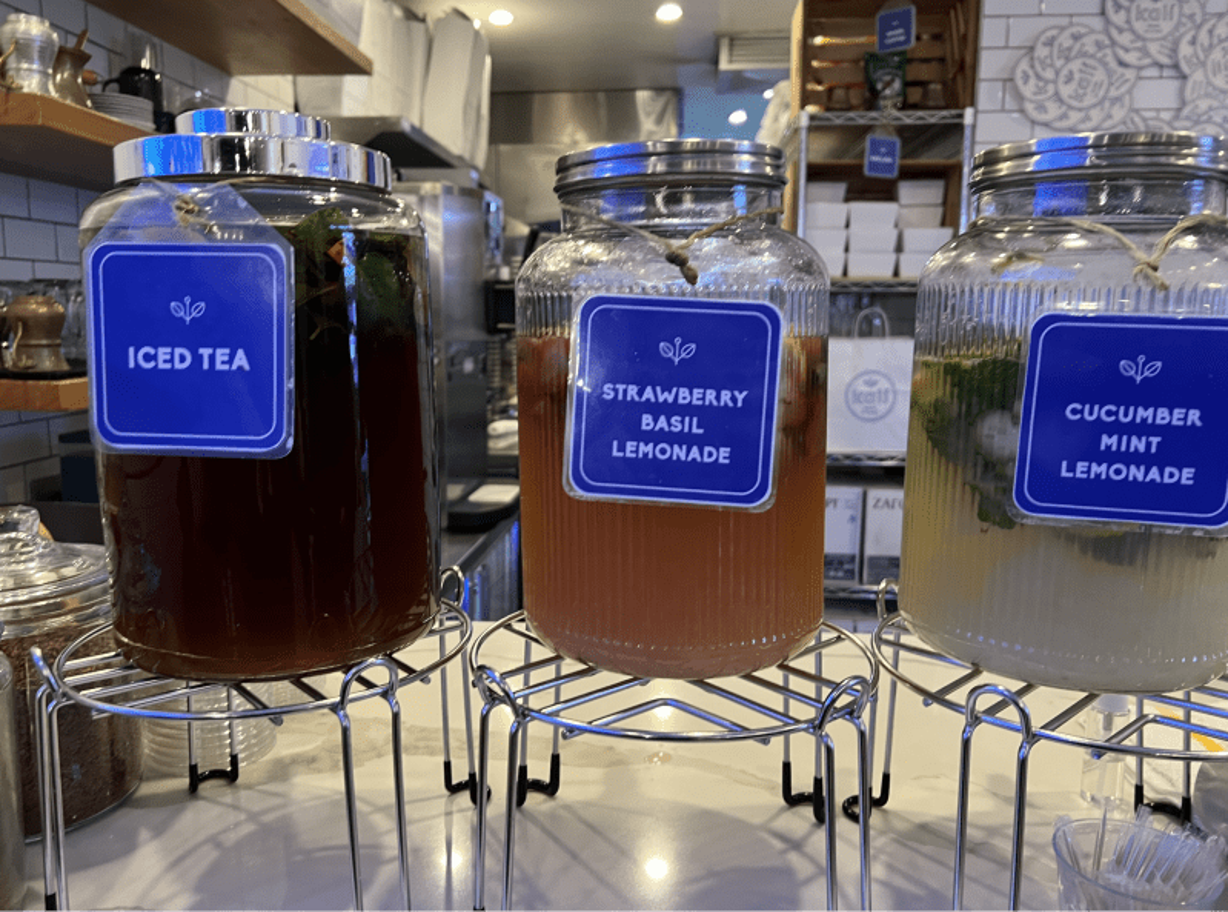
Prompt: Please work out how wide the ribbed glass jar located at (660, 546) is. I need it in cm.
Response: 17.5cm

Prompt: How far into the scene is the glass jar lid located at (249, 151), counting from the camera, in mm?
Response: Estimated at 662mm.

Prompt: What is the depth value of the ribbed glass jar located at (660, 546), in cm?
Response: Roughly 69.5cm.

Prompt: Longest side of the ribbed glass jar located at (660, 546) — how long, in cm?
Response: 30.7cm or so.

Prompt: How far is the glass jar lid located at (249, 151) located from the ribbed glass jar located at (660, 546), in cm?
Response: 31.3cm or so.

